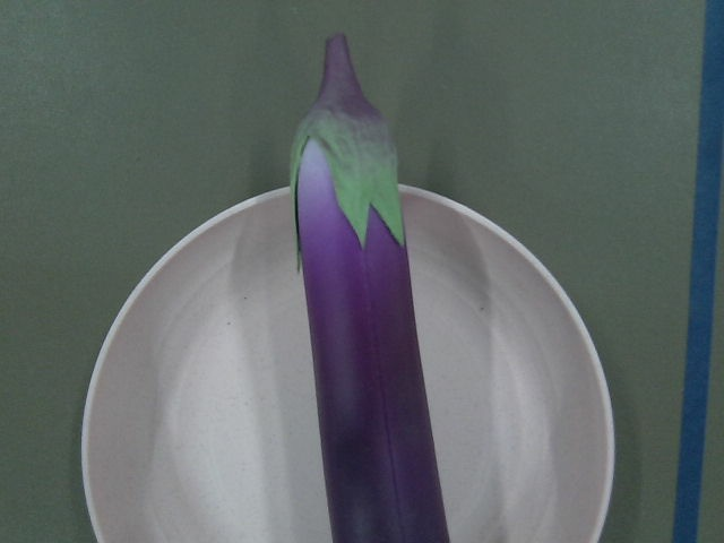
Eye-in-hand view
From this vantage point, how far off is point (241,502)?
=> around 8.5 inches
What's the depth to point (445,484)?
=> around 8.6 inches
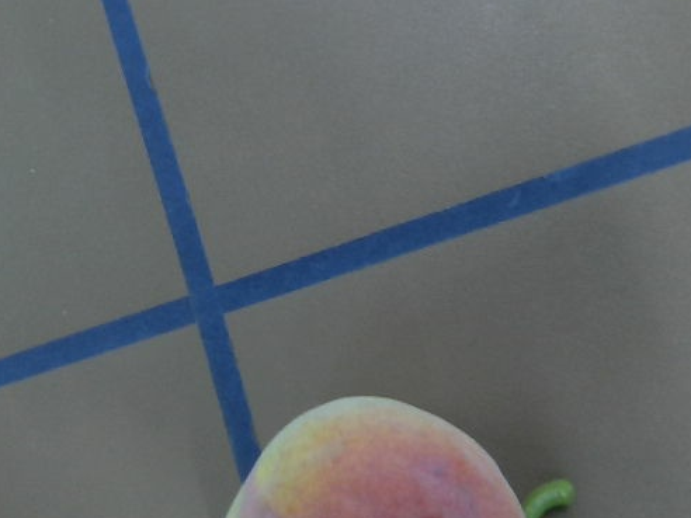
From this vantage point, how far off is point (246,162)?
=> around 8.8 inches
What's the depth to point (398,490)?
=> around 6.0 inches
